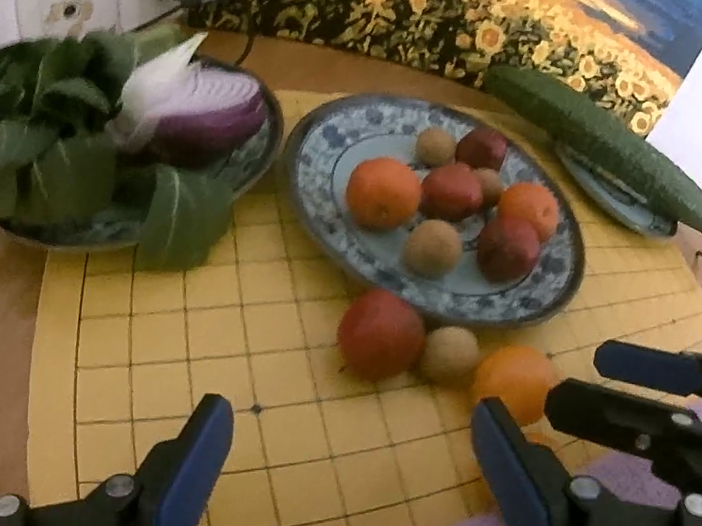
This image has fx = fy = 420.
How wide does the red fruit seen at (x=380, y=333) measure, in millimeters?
approximately 32 mm

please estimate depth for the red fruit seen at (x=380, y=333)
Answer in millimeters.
approximately 144 mm

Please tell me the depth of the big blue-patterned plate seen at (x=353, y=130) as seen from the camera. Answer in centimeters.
approximately 24 cm

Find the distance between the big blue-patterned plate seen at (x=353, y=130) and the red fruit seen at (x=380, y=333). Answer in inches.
approximately 6 in

